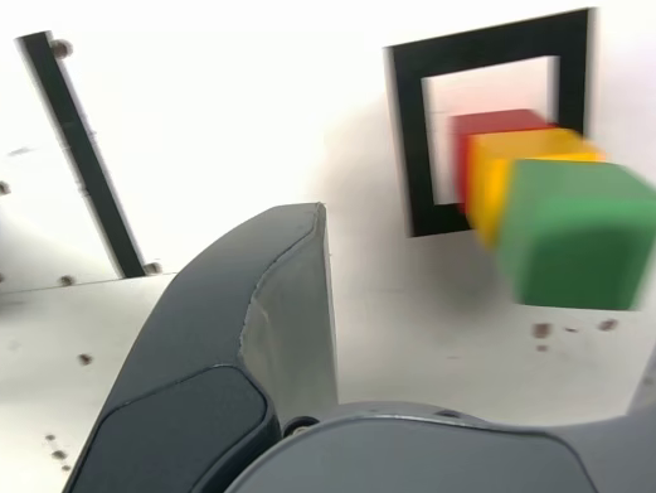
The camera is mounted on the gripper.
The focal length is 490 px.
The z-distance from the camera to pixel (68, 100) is 271 mm.
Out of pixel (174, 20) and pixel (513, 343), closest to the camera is pixel (174, 20).
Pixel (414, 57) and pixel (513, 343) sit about 190 mm from each other.
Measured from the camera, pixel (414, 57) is 248 mm away.
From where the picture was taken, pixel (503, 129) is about 223 mm away.
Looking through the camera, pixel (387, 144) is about 269 mm away.
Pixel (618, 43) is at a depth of 238 mm.
